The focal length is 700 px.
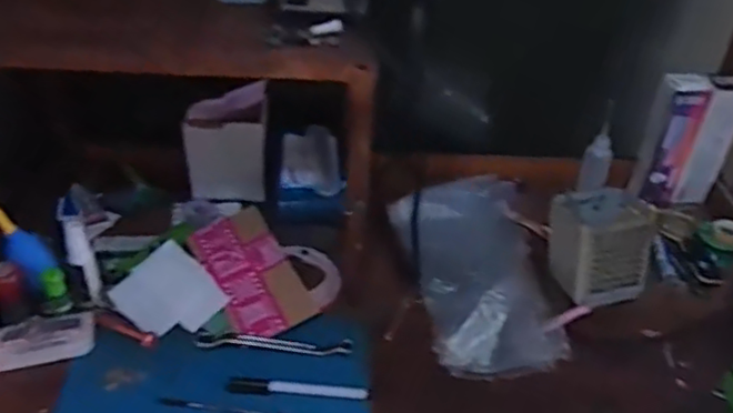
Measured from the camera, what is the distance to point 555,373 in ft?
2.278

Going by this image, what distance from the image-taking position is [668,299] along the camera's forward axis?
0.786m

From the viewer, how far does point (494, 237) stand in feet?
2.748

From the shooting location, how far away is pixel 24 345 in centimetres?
67.2

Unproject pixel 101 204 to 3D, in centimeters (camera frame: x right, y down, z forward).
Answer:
(-33.5, -0.2, 88.3)

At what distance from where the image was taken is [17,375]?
0.663 metres

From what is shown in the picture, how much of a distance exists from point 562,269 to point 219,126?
0.438 m

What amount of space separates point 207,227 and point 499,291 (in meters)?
0.343

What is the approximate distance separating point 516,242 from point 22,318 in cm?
54.7

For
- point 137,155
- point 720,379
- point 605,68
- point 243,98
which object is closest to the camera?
point 720,379

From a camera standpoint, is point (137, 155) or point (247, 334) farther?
point (137, 155)

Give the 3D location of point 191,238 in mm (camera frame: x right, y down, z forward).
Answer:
(-199, 36, 794)

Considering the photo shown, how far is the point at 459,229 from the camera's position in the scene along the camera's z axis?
0.825 m

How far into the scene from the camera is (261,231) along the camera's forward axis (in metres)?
0.808

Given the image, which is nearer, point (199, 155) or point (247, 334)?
point (247, 334)

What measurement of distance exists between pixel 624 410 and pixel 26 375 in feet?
1.873

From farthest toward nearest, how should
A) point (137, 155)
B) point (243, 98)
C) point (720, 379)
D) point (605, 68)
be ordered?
point (137, 155), point (605, 68), point (243, 98), point (720, 379)

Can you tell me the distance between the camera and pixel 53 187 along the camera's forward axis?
0.968 m

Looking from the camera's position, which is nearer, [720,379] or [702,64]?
[720,379]

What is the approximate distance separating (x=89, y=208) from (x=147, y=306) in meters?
0.210

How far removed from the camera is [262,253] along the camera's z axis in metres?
0.786

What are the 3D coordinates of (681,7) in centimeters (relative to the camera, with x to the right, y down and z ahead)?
(39.7, -25.1, 88.0)
